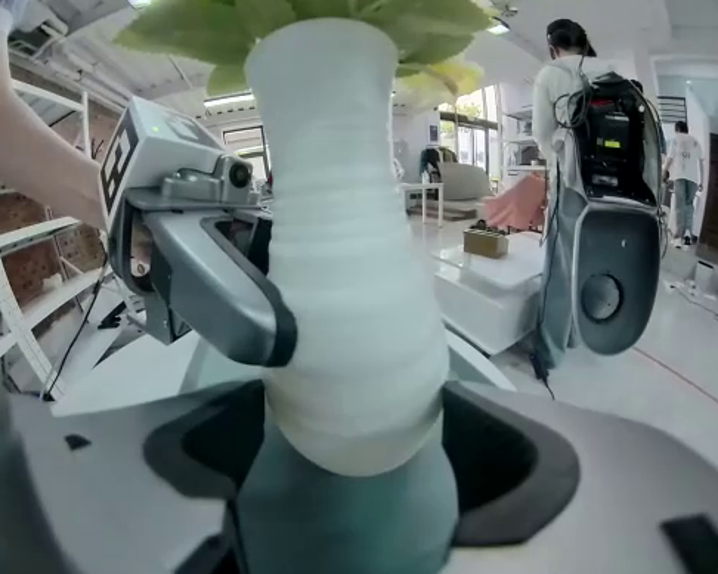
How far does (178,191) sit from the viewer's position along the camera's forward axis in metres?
0.103

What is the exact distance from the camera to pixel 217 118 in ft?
11.048

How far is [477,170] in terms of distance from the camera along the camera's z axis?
4721mm

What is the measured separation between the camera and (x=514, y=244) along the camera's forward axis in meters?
1.180

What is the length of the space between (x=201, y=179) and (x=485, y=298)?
3.410 feet

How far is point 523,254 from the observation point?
1.032 metres

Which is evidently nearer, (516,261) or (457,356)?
(457,356)

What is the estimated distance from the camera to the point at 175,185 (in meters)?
0.100

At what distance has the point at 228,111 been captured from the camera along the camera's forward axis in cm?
336.3

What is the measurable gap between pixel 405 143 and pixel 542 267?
5.243 m

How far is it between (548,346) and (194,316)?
118.7 centimetres

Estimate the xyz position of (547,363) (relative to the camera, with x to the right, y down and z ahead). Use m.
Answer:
(0.845, 0.354, 0.820)

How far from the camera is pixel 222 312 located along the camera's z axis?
0.238ft

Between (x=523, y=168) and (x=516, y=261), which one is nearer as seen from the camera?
(x=516, y=261)

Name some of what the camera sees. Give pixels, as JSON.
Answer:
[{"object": "vase", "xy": [340, 295]}]

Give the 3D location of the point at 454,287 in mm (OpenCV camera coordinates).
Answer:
(483, 3, 1091)

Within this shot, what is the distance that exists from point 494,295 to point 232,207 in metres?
1.019
